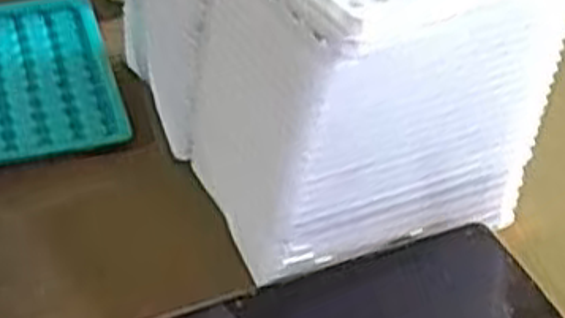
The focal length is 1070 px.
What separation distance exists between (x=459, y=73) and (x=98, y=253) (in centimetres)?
17.6

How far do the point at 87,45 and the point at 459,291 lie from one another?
271mm

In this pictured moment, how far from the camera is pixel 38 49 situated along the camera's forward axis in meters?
0.603

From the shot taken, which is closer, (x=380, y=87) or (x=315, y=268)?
(x=380, y=87)

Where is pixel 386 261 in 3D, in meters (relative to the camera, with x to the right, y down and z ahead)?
(0.045, 0.045, 0.462)

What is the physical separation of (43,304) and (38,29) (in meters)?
0.196

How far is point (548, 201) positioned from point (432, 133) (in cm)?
9.3

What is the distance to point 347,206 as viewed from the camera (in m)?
0.441

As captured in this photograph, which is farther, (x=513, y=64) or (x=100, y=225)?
(x=100, y=225)

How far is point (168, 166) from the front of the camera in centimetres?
50.6

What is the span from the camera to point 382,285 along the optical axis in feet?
1.484

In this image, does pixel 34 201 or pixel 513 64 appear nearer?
pixel 513 64

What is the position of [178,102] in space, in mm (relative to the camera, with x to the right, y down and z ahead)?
(-49, -27, 510)

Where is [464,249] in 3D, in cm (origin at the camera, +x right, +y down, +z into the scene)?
(7.9, 3.9, 46.2)

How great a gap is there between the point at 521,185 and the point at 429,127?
78 millimetres

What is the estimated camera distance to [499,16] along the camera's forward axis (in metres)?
0.418

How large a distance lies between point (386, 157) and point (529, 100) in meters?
0.074

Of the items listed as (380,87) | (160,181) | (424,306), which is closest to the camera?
(380,87)

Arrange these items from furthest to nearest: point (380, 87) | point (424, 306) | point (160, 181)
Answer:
point (160, 181), point (424, 306), point (380, 87)

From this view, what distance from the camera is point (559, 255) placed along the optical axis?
0.485 metres

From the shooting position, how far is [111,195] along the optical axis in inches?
19.72

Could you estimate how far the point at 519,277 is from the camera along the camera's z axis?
45.5 cm

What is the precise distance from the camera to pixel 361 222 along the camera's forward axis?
0.453m
